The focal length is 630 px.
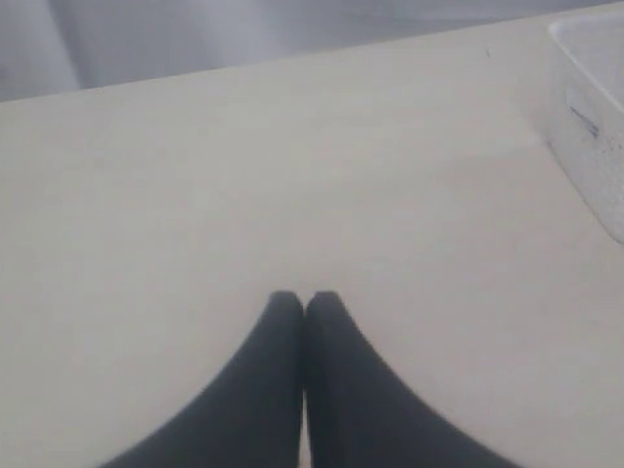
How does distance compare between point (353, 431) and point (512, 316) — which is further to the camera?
point (512, 316)

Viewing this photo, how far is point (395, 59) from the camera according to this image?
2.121 ft

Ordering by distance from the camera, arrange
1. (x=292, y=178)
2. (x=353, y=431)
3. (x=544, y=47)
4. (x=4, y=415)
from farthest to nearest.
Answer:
(x=544, y=47) → (x=292, y=178) → (x=4, y=415) → (x=353, y=431)

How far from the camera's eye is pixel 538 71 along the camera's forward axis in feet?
1.920

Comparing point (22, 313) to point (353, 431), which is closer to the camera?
point (353, 431)

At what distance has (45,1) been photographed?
0.713 metres

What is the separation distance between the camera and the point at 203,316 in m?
0.383

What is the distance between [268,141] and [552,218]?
0.240 m

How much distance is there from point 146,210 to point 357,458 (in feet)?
1.426

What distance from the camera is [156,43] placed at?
2.463 ft

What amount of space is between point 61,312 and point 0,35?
491 mm

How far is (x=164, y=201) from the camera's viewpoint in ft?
1.591

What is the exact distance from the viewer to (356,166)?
49.3cm

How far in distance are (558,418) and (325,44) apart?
57.8 cm

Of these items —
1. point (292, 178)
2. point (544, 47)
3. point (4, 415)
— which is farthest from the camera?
point (544, 47)

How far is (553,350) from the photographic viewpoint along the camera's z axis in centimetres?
33.5

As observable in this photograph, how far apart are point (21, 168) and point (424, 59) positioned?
397mm

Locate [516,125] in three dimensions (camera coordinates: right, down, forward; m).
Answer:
(0.167, -0.089, 0.515)

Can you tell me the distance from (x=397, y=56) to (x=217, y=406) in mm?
618

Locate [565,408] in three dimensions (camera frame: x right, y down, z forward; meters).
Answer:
(0.119, 0.081, 0.309)

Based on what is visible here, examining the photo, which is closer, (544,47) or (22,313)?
(22,313)

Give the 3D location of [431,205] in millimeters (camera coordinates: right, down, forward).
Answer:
(83, -20, 443)

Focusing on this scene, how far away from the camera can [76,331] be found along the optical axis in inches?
15.18
